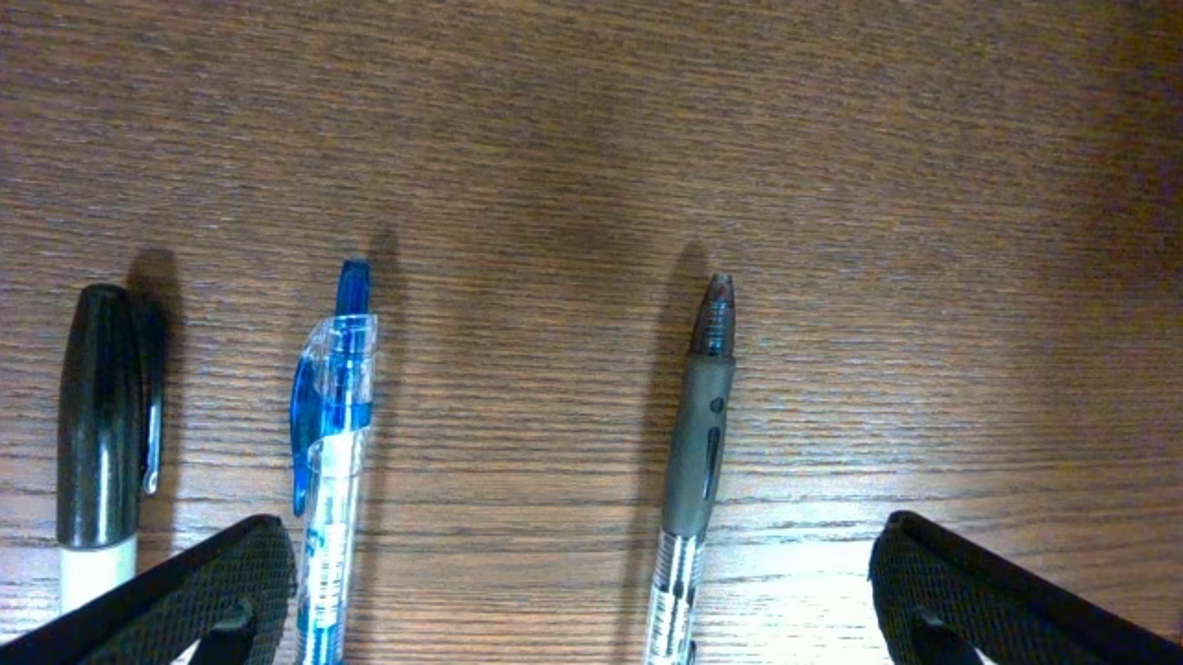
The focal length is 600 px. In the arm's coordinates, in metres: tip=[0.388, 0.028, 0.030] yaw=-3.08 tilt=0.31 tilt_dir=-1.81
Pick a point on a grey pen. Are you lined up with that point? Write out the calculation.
Grey pen: pixel (699, 444)
Spot straight below the gripper: (571, 455)
Offset right in the image ≈ 0.026 m
Offset up in the image ≈ 0.005 m
Image right, in the arm's axes = (cos(yaw), sin(yaw)) = (cos(-3.08), sin(-3.08)) = (-0.998, -0.062)
Image up, in the arm's axes = (-sin(yaw), cos(yaw)) = (0.062, -0.998)
Move = offset right × image right + offset up × image up = 0.026 × (-0.998, -0.062) + 0.005 × (0.062, -0.998) = (-0.026, -0.007) m
Target = tip + move = (0.388, 0.028) + (-0.026, -0.007) = (0.362, 0.021) m
Distance to move = √((-0.026)² + (-0.007)²) = 0.027 m
Lined up (within 0.02 m)? 0.027 ≥ 0.02, so no
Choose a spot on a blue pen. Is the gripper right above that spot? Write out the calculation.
Blue pen: pixel (333, 444)
Spot straight below the gripper: (571, 455)
Offset right in the image ≈ -0.048 m
Offset up in the image ≈ 0.008 m
Image right, in the arm's axes = (cos(yaw), sin(yaw)) = (cos(-3.08), sin(-3.08)) = (-0.998, -0.062)
Image up, in the arm's axes = (-sin(yaw), cos(yaw)) = (0.062, -0.998)
Move = offset right × image right + offset up × image up = -0.048 × (-0.998, -0.062) + 0.008 × (0.062, -0.998) = (0.048, -0.005) m
Target = tip + move = (0.388, 0.028) + (0.048, -0.005) = (0.436, 0.023) m
Distance to move = √(0.048² + (-0.005)²) = 0.048 m
Lined up (within 0.02 m)? 0.048 ≥ 0.02, so no
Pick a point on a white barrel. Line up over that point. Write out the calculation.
White barrel: pixel (98, 573)
Spot straight below the gripper: (571, 455)
Offset right in the image ≈ -0.093 m
Offset up in the image ≈ -0.017 m
Image right, in the arm's axes = (cos(yaw), sin(yaw)) = (cos(-3.08), sin(-3.08)) = (-0.998, -0.062)
Image up, in the arm's axes = (-sin(yaw), cos(yaw)) = (0.062, -0.998)
Move = offset right × image right + offset up × image up = -0.093 × (-0.998, -0.062) + (-0.017) × (0.062, -0.998) = (0.092, 0.023) m
Target = tip + move = (0.388, 0.028) + (0.092, 0.023) = (0.480, 0.051) m
Distance to move = √(0.092² + 0.023²) = 0.095 m
Lined up to begin with (within 0.02 m)? 0.095 ≥ 0.02, so no
